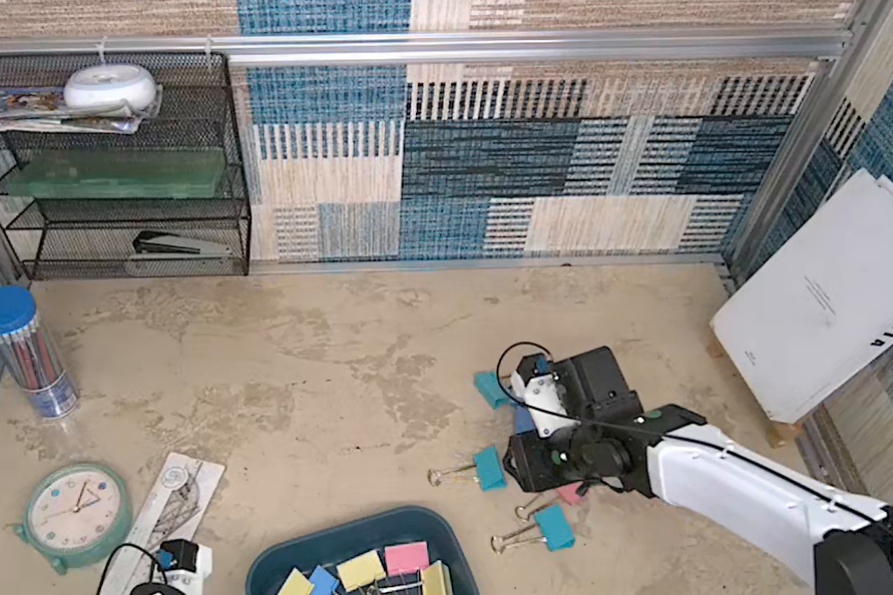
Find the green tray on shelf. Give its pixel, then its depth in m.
(119, 175), 0.985 m
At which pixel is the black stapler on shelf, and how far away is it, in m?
(147, 240), 1.117 m
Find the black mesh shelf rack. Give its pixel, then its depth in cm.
(128, 165), 108.6 cm
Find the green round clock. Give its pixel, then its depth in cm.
(78, 514), 93.6 cm
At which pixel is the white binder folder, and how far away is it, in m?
(832, 294), 0.908 m
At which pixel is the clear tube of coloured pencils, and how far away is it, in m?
(7, 315), 0.929 m
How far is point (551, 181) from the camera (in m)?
1.158
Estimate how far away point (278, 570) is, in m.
0.864
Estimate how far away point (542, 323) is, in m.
1.161
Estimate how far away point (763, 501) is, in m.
0.541
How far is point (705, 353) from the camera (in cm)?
111.3
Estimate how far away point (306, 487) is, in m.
0.978
